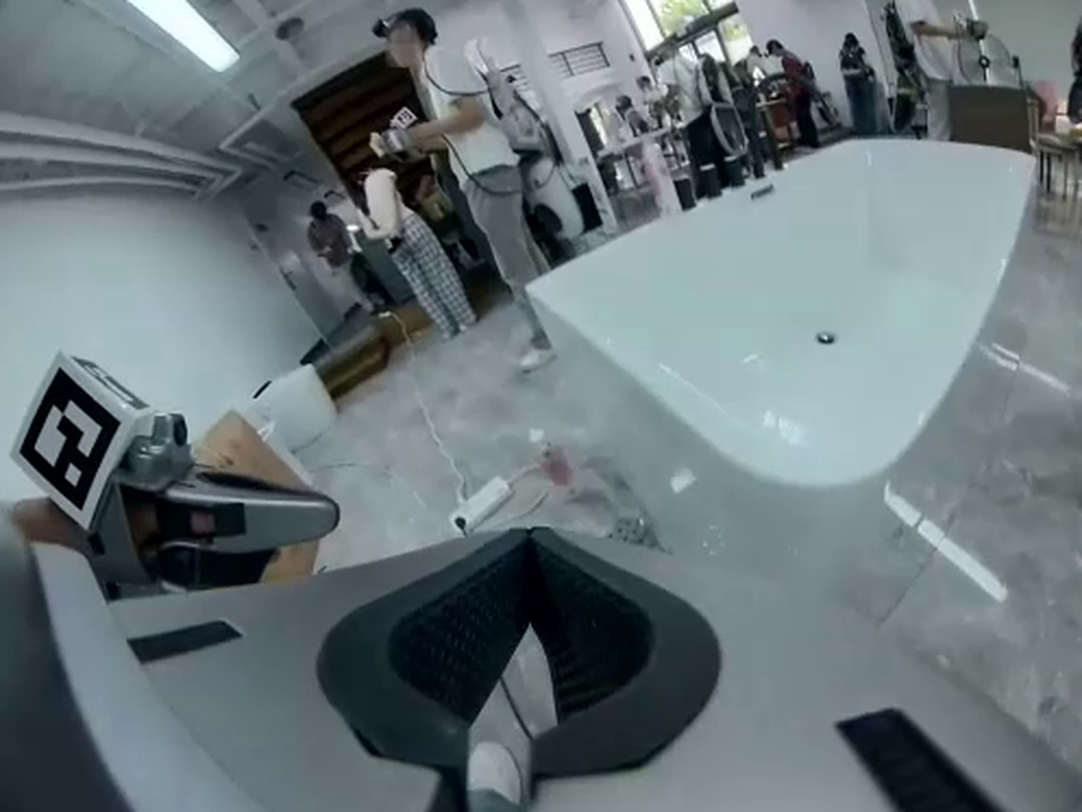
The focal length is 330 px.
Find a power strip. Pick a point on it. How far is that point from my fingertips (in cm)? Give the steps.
Where the fingertips would meet: pixel (520, 521), depth ≈ 10.7 cm
Power strip: pixel (484, 503), depth ≈ 98.1 cm
Forward = object depth - fingertip depth = 98.1 - 10.7 = 87.4 cm
Right of the fingertips ≈ -17.0 cm
Down from the fingertips ≈ 37.8 cm
Total distance = √(forward² + right² + down²) = √(87.4² + (-17.0)² + 37.8²) = 96.7 cm
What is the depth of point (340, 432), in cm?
197.0
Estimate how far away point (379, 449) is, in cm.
157.5
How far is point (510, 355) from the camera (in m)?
1.784
